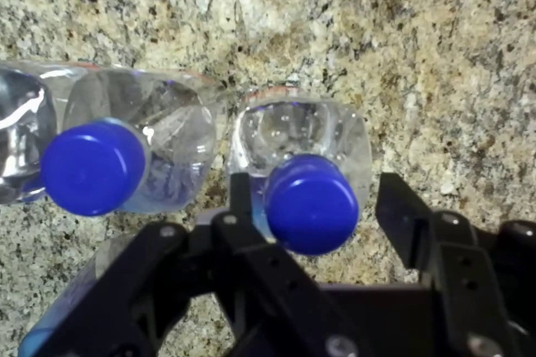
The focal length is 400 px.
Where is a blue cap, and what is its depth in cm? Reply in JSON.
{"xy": [312, 206], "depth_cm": 12.4}
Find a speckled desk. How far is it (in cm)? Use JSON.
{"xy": [468, 72], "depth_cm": 29.0}
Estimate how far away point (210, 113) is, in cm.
18.3
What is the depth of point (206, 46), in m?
0.292
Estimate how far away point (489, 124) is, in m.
0.298
